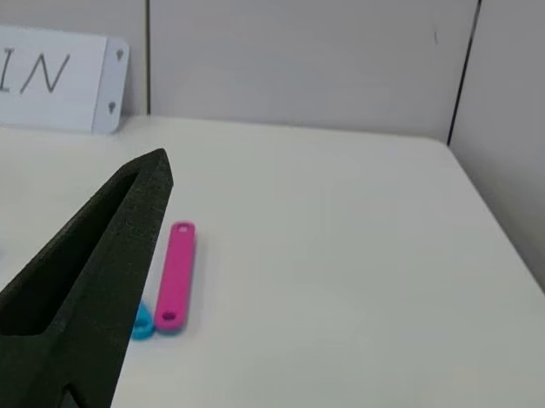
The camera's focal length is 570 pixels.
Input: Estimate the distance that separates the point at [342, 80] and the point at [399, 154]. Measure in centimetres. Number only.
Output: 12.1
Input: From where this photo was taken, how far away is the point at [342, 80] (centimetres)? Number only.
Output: 71.6
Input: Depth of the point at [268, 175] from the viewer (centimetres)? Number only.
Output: 61.9
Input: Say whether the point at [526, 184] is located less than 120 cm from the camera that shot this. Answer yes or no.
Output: yes
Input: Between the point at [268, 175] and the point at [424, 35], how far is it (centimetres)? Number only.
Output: 27.2
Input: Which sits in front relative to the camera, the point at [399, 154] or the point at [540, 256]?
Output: point at [540, 256]
